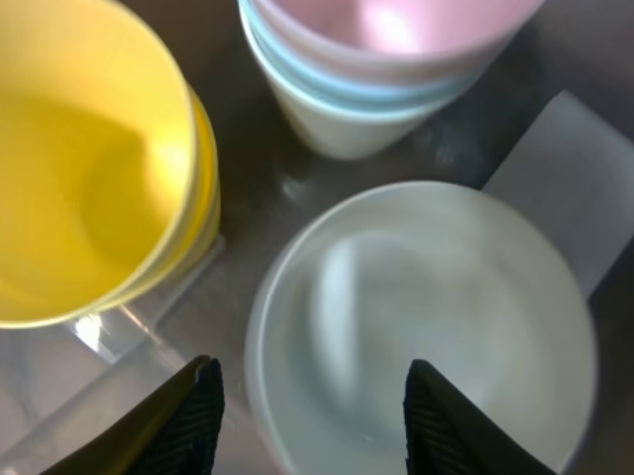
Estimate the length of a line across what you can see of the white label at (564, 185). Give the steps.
Actual size: about 7.2 cm
Edges: (515, 147), (632, 238)
Apparent size = sqrt((632 - 515)^2 + (238 - 147)^2) = 148 px
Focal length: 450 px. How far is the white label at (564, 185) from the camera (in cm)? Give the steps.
Depth = focal length * actual size / apparent size = 450 * 7.2 / 148 = 21.9 cm
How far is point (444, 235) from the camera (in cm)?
19.8
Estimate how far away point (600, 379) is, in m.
0.210
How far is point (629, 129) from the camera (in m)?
0.222
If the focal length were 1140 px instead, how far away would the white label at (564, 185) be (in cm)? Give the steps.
Depth = focal length * actual size / apparent size = 1140 * 7.2 / 148 = 55.5 cm
